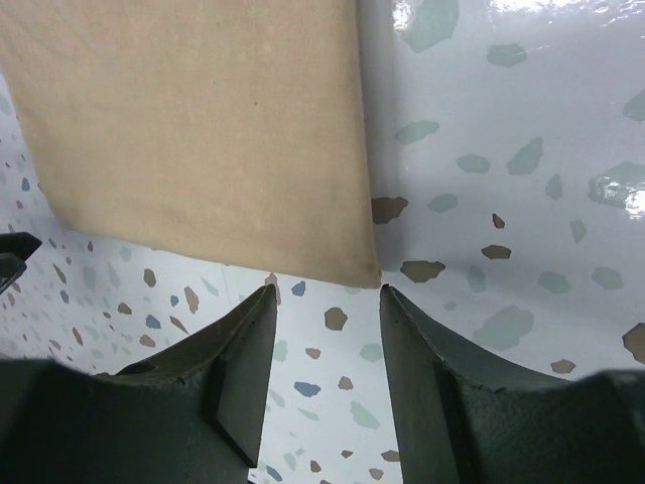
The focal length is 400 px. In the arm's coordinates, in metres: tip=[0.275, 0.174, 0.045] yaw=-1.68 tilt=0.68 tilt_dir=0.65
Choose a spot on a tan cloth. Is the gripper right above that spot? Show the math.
Tan cloth: pixel (194, 128)
Where the gripper would land: (363, 264)
Error right in the picture ≈ -0.095 m
Error up in the picture ≈ 0.052 m
Picture right, in the arm's axes = (cos(yaw), sin(yaw)) = (cos(-1.68), sin(-1.68)) = (-0.109, -0.994)
Picture up, in the arm's axes = (-sin(yaw), cos(yaw)) = (0.994, -0.109)
Move = error right × picture right + error up × picture up = -0.095 × (-0.109, -0.994) + 0.052 × (0.994, -0.109) = (0.062, 0.089) m
Goal = tip + move = (0.275, 0.174) + (0.062, 0.089) = (0.337, 0.263) m
Length of the move = √(0.062² + 0.089²) = 0.108 m
Lined up (within 0.02 m)? 0.108 ≥ 0.02, so no
